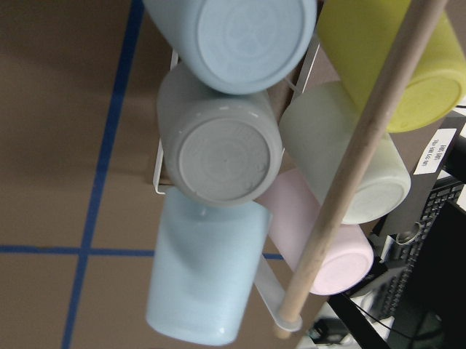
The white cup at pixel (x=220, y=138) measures 6.3 cm across.
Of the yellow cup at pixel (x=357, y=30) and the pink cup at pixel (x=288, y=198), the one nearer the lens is the yellow cup.
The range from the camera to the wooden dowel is 13.7 cm.
